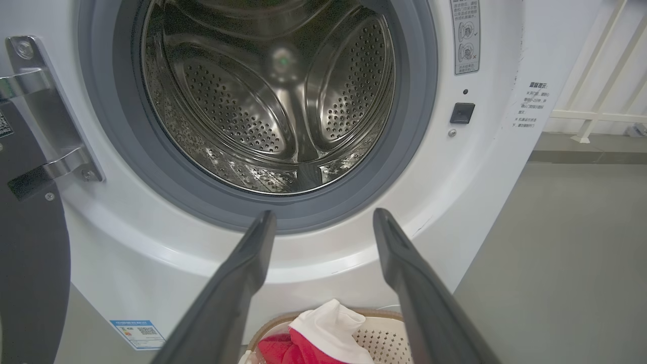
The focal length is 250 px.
camera range to point (399, 176): 30.9 cm
measured depth of point (349, 143): 62.6 cm
point (182, 77) distance to camera: 46.6 cm
point (535, 346) camera range: 50.1 cm
point (579, 85) distance from lens: 127.4 cm
